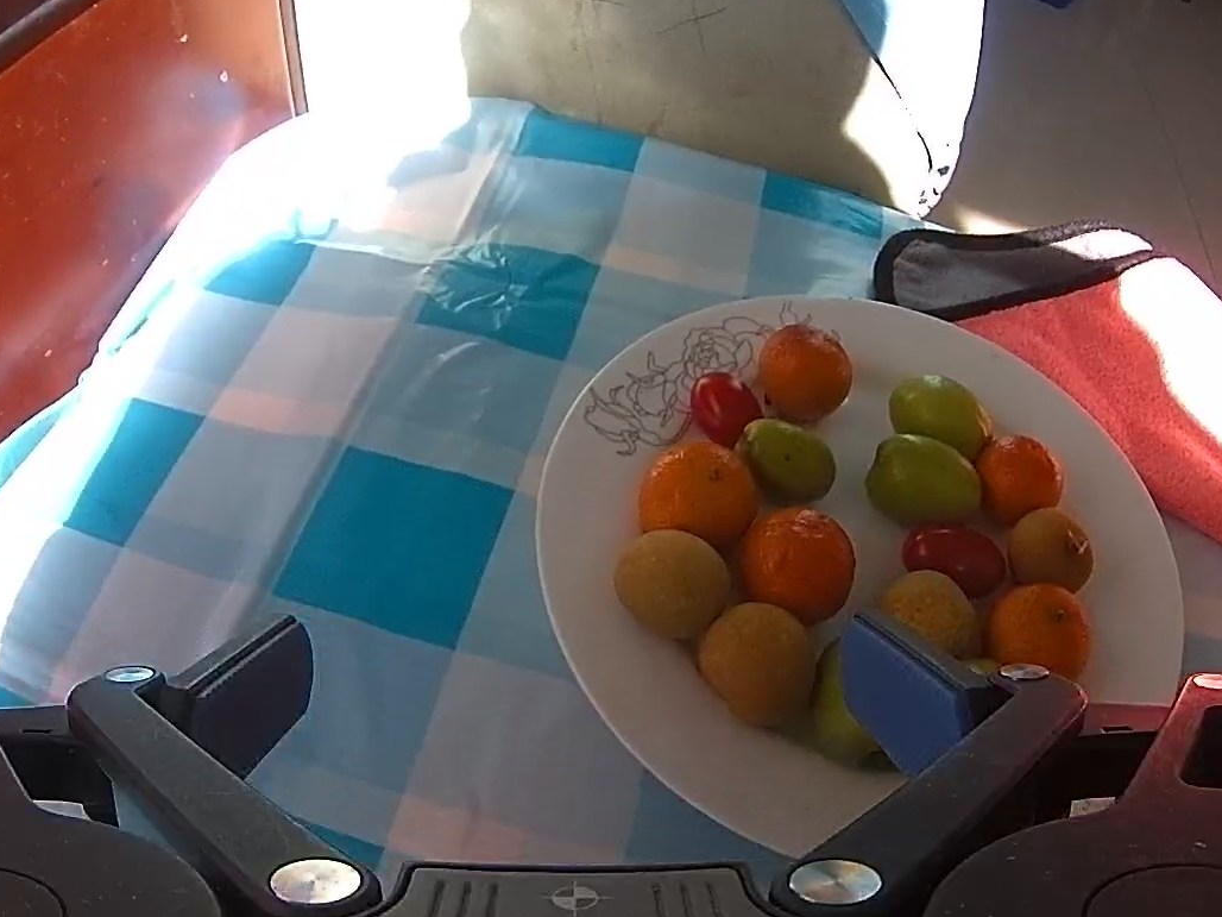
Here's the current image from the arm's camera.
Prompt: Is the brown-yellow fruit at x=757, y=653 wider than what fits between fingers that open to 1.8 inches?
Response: no

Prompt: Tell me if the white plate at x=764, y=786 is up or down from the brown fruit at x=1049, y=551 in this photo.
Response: down

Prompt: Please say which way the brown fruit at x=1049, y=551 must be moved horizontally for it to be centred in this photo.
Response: left

